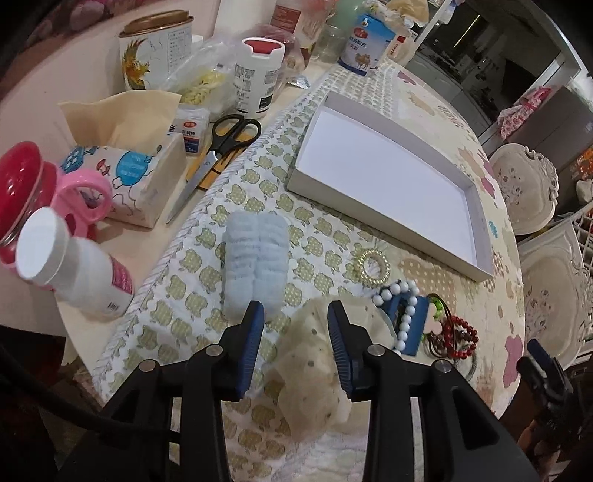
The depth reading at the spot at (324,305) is 17.4 centimeters.
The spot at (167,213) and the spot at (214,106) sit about 14.3 centimeters from each other.
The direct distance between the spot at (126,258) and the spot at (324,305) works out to 17.8 centimeters.
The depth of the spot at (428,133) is 42.1 centimeters.
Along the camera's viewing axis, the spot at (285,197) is 22.5 centimeters out.
